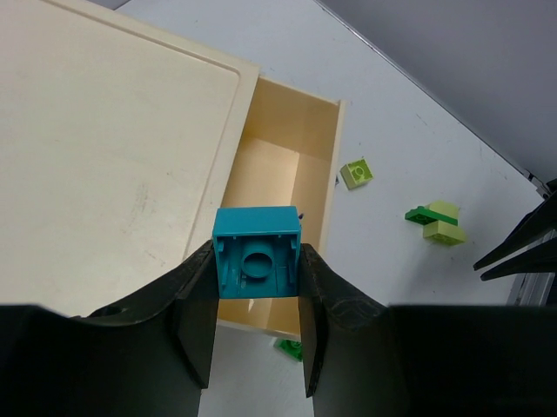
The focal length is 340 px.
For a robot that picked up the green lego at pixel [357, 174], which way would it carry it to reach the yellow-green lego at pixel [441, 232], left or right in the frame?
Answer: right
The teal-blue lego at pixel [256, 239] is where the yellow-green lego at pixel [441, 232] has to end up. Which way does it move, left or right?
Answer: left
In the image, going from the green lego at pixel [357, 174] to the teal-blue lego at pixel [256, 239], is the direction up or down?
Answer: down
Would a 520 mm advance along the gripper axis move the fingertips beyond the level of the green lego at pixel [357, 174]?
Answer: Yes.
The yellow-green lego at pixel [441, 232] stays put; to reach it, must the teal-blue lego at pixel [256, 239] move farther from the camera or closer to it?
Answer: farther
